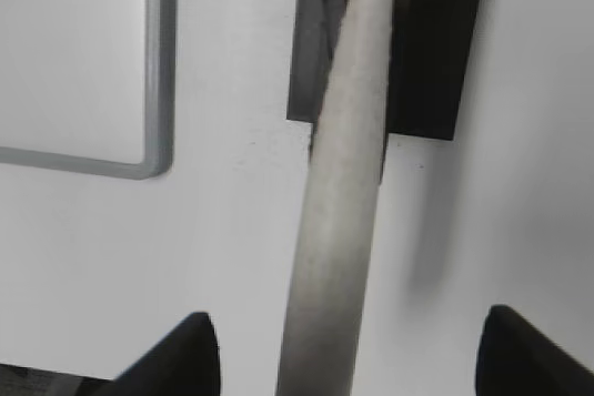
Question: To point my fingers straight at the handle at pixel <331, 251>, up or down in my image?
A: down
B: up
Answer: B

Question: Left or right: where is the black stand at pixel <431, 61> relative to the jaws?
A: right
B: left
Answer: A

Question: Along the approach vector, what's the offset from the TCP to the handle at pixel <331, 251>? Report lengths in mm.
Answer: 12 mm

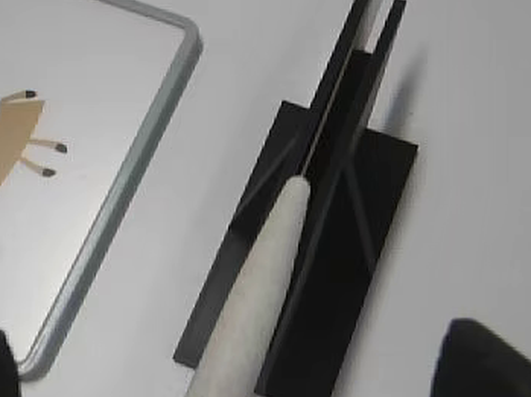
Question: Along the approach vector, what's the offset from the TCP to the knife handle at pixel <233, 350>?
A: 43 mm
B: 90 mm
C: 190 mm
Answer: B

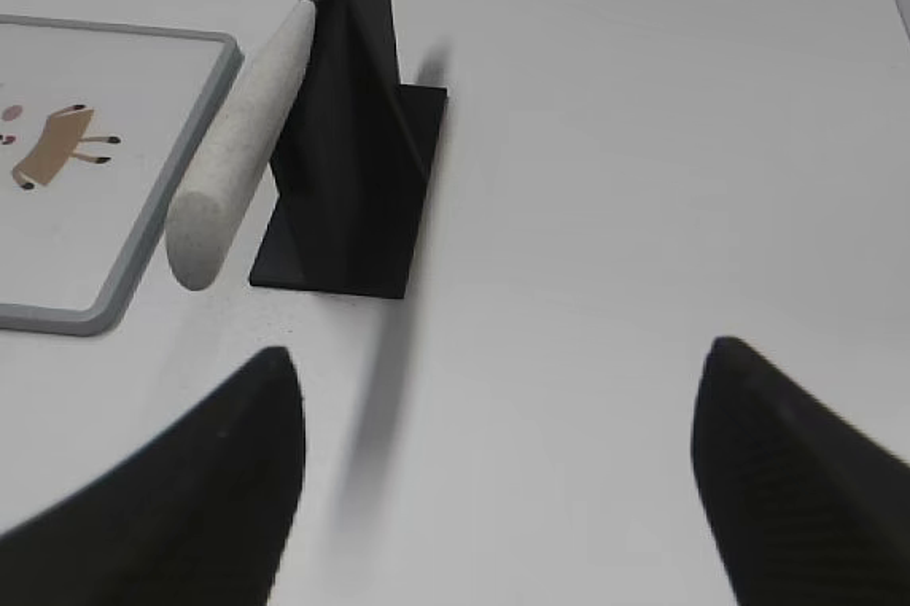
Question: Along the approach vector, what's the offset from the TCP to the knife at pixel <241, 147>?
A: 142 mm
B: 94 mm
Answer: A

